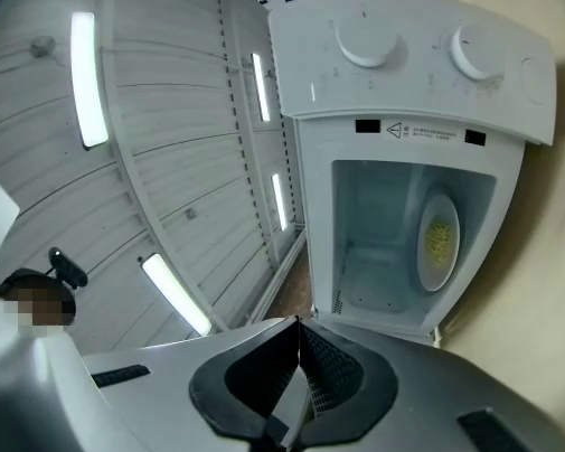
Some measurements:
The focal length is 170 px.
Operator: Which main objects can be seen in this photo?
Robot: A microwave, a plate of food, ceiling lights, a person and a gripper
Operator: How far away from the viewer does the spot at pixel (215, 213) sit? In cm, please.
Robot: 224 cm
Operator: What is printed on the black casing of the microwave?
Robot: The casing is white rather than black, and it has a small printed label with a triangle symbol.
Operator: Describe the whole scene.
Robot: A wide-angle view, turned on its side, shows a dark two-fingered gripper in front of an open appliance with food inside. Long bright lights hang from a pale ceiling with beams. At the left edge is part of a person whose face is pixelated.
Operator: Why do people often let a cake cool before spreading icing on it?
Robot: Icing tends to melt and slide off a cake that is still warm.
